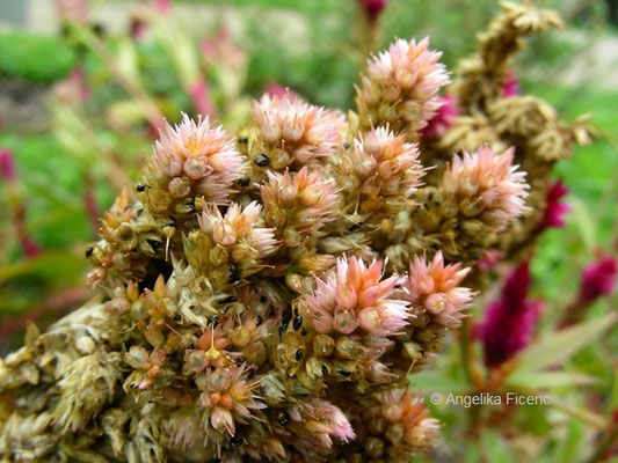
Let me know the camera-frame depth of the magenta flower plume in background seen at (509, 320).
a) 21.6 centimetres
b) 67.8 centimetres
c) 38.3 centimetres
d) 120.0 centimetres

c

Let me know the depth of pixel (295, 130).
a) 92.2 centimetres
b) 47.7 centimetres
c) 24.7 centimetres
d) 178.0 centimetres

c

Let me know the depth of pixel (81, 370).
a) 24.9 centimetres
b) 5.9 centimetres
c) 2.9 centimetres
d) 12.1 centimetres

a

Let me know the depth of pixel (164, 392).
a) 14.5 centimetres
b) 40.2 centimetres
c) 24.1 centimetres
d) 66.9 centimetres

c

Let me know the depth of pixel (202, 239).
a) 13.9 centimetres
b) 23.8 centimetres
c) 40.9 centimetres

b

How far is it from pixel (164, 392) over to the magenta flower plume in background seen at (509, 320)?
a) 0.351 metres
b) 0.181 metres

b

